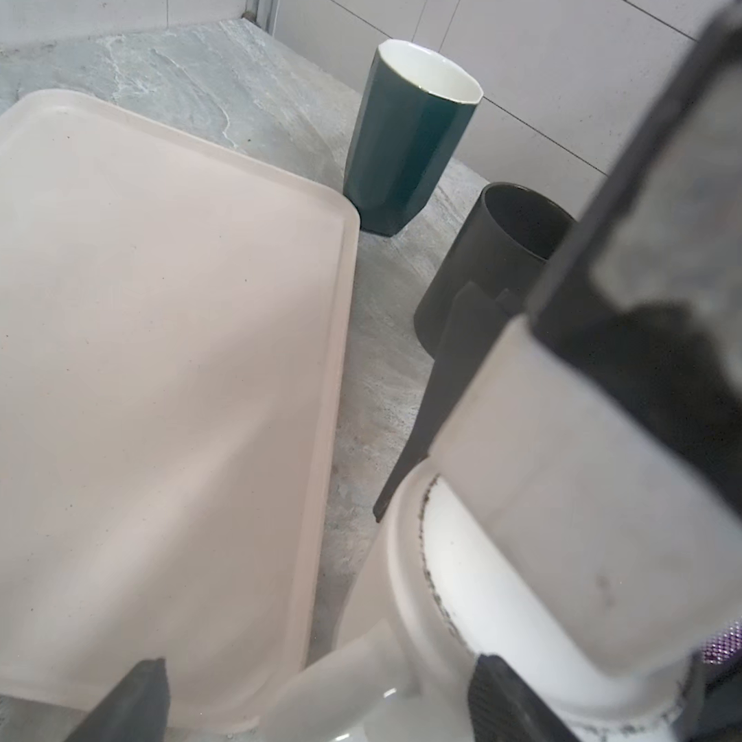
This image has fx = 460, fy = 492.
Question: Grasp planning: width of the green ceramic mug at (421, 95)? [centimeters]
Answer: I'd say 7.4 centimeters.

